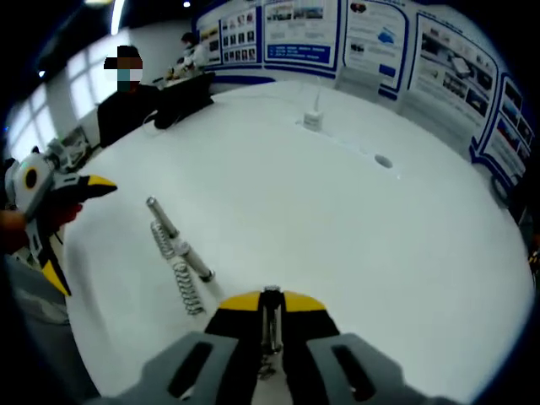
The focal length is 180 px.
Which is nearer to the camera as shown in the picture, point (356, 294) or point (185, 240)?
point (356, 294)

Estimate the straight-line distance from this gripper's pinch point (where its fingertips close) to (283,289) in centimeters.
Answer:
2.6

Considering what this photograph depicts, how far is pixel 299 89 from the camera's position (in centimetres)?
66.9

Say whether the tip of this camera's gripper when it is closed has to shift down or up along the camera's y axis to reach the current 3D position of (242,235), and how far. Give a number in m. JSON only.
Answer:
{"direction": "up", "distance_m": 0.033}

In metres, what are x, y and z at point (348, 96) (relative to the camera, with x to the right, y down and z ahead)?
(0.366, -0.541, 0.672)

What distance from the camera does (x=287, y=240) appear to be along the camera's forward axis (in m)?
0.183

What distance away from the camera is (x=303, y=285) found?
0.151 meters

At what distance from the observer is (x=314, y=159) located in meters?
0.280

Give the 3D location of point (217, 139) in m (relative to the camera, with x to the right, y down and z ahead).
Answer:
(-0.113, -0.141, 0.329)

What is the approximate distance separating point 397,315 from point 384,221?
12.1cm

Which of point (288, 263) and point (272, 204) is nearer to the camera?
point (288, 263)

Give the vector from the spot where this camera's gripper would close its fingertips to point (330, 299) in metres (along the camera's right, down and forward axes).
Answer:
(0.048, 0.021, 0.015)

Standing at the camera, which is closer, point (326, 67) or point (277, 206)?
point (277, 206)

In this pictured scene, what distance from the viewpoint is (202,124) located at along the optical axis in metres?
0.393

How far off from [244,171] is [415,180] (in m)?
0.319

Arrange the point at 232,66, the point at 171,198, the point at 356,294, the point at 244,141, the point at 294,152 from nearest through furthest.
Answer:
the point at 356,294
the point at 171,198
the point at 294,152
the point at 244,141
the point at 232,66

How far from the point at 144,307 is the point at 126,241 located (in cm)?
9.8

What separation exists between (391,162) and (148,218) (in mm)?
433

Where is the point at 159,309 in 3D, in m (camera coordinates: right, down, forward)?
(-0.111, 0.098, 0.127)

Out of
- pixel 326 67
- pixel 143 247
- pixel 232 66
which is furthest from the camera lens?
pixel 232 66

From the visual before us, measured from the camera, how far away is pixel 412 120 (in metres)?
0.579

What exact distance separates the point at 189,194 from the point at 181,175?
0.182 feet

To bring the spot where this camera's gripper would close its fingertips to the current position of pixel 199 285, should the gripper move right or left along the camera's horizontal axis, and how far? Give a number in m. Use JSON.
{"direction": "left", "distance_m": 0.074}

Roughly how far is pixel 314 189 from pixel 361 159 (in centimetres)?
13.9

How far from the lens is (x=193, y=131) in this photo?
368 mm

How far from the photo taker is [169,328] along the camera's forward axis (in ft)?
0.380

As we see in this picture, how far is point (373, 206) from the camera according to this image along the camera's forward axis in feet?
0.703
